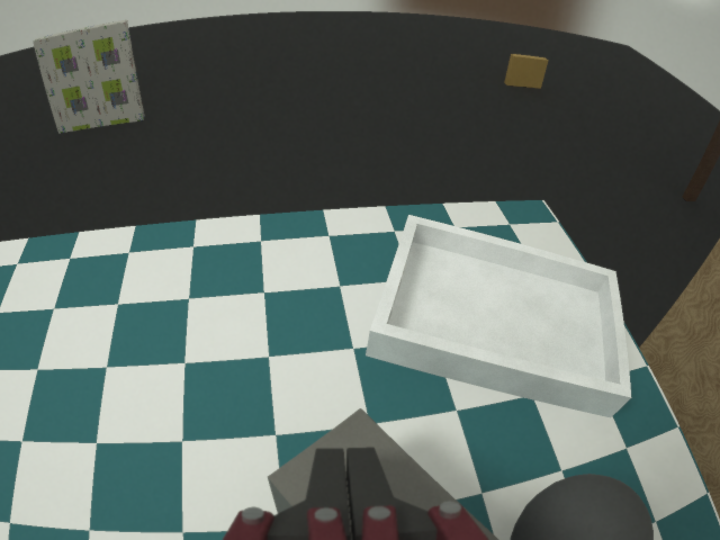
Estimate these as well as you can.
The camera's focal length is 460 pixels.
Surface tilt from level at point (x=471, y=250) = 89°
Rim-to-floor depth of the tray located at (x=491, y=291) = 1.5 cm
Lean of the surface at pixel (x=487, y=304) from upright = 90°
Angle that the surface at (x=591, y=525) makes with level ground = 23°
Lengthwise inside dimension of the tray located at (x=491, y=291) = 12.2 cm
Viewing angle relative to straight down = 44°
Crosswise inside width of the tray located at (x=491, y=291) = 7.8 cm
